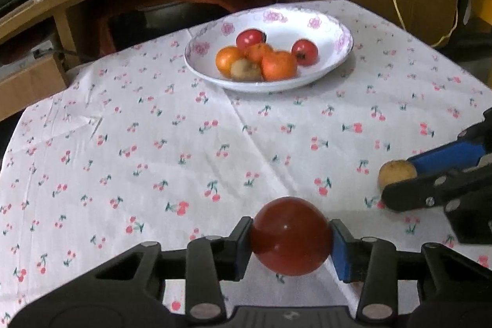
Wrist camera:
Q1. Give your best guess for how wide the dark red tomato is.
A1. Approximately 0.040 meters

Q2. distance from the white floral-rimmed plate at [328, 31] to the dark red tomato at [290, 235]?
A2. Approximately 0.279 meters

Q3. What depth would a depth sensor at the camera report for the white floral-rimmed plate?
A3. Approximately 0.330 meters

Q4. Between the small yellow-brown fruit and the dark red tomato, what's closest to the camera?
A4. The dark red tomato

Q5. What is the distance between the cherry-print tablecloth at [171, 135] and the small yellow-brown fruit at [396, 173], measured point to point?
A5. Approximately 0.194 meters

